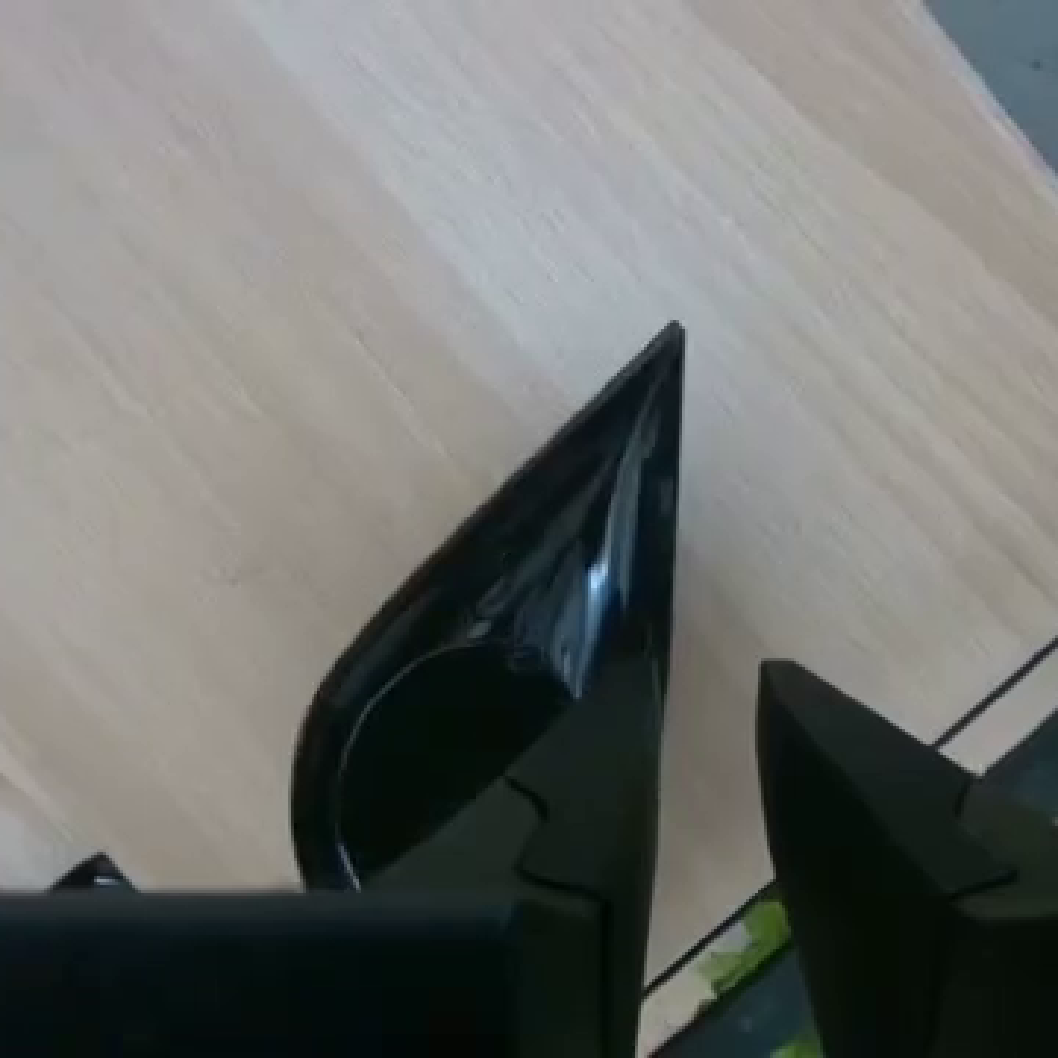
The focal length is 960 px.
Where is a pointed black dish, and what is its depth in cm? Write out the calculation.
Position in the image: (530, 612)
Opposite edges: (302, 869), (675, 507)
Size in the image = √((675 - 302)² + (869 - 507)²) = 520 px
Physical size ≈ 7.9 cm
Distance = focal length × physical size / size in the image = 960 × 7.9 / 520 = 14.6 cm
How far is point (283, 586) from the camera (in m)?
0.155
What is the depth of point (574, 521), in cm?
13.4
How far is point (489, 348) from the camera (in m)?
0.156
